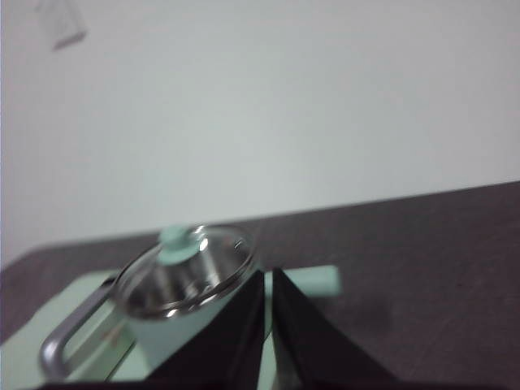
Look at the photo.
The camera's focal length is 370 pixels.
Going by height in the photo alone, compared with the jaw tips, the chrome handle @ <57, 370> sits lower.
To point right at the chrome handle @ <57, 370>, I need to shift 0.203 meters left and 0.216 meters down.
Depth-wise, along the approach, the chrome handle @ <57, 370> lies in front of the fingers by 0.165 meters.
